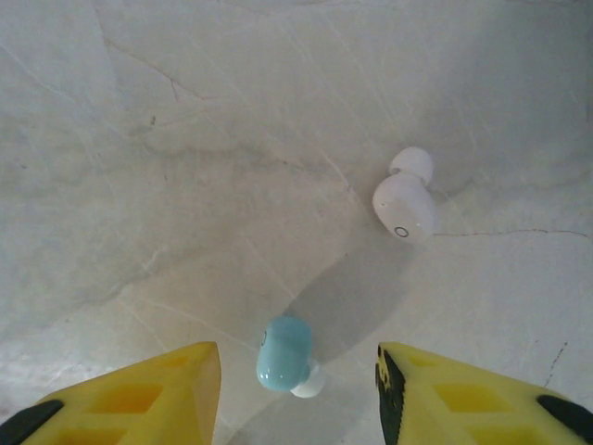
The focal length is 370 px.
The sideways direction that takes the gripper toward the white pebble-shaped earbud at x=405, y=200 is right.
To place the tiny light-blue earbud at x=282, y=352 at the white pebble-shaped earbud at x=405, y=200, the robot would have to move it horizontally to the right in the image.
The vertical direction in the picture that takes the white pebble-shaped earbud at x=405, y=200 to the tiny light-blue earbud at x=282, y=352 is down.
